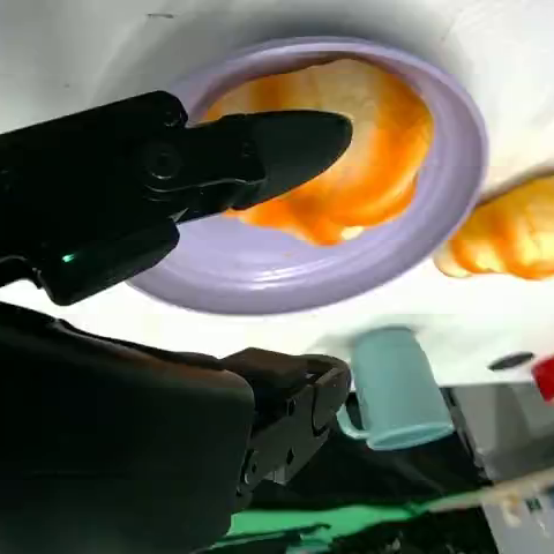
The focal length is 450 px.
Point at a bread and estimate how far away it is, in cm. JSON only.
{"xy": [367, 187], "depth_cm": 18.6}
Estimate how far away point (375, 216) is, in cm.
19.8
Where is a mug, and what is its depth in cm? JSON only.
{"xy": [405, 414], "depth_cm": 39.5}
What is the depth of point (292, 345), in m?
0.43
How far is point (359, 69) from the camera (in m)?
0.17
